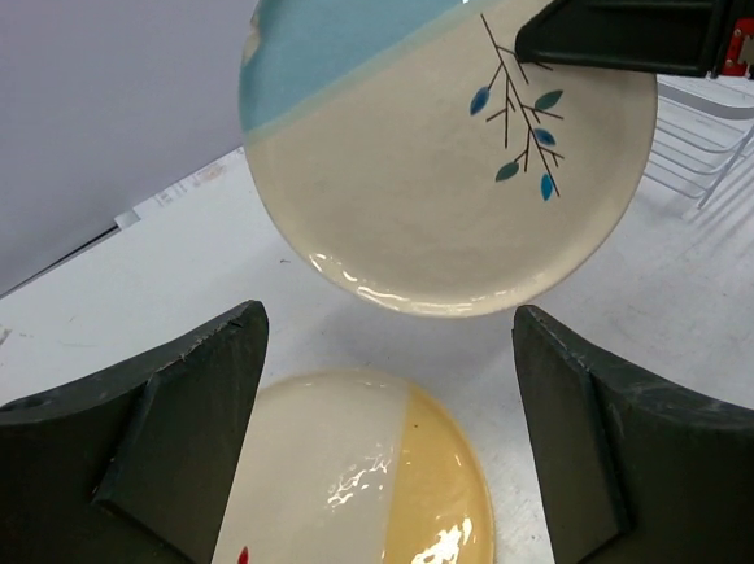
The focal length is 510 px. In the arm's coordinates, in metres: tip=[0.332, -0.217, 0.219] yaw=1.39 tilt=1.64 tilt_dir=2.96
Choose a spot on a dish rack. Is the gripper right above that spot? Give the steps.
Dish rack: pixel (698, 161)
Going straight down, the gripper lands at: (444, 524)
Offset right in the picture ~ 0.250 m
Offset up in the picture ~ 0.301 m
Picture right, in the arm's axes = (cos(yaw), sin(yaw)) = (cos(1.39), sin(1.39)) = (0.180, 0.984)
Picture up, in the arm's axes = (-sin(yaw), cos(yaw)) = (-0.984, 0.180)
Move = offset right * picture right + offset up * picture up = 0.250 * (0.180, 0.984) + 0.301 * (-0.984, 0.180) = (-0.251, 0.300) m
Goal = tip + move = (0.332, -0.217) + (-0.251, 0.300) = (0.081, 0.083) m
Distance to move = sqrt((-0.251)**2 + 0.300**2) = 0.391 m
Lined up (within 0.02 m)? 0.391 >= 0.02, so no
